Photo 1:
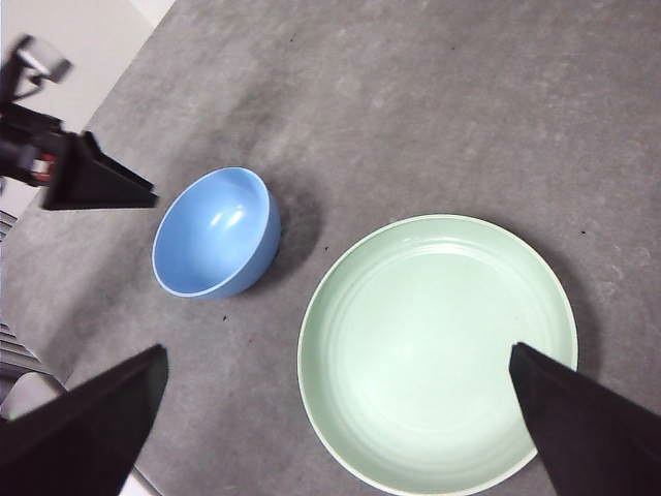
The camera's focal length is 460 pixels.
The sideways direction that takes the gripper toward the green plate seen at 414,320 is right.
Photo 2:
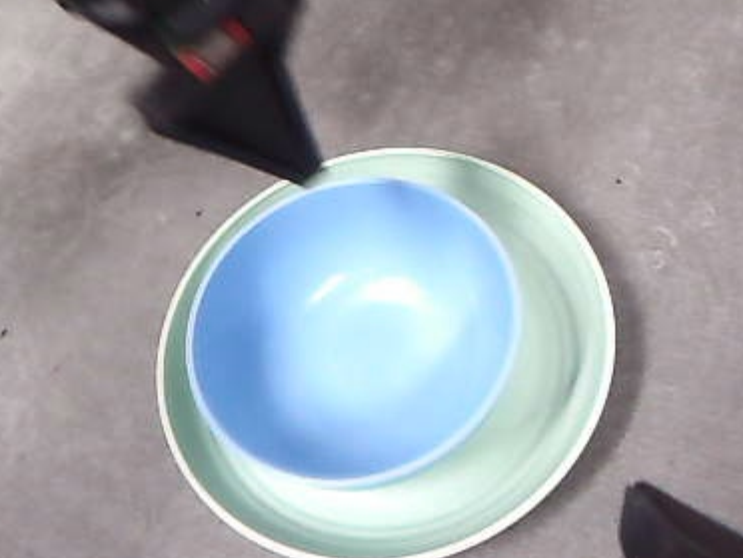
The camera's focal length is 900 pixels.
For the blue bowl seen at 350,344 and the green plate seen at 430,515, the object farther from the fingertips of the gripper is the blue bowl.
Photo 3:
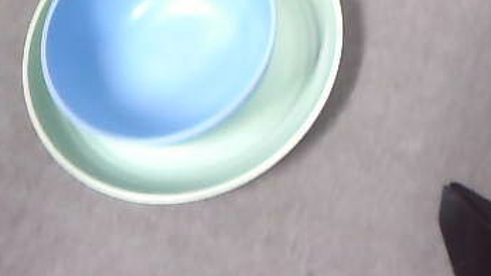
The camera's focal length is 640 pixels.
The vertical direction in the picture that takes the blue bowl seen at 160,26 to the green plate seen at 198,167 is down.
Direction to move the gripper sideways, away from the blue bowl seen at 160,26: right.
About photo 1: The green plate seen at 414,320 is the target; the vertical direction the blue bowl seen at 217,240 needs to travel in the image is down.
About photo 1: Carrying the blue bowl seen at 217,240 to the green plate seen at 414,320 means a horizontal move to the right in the frame.
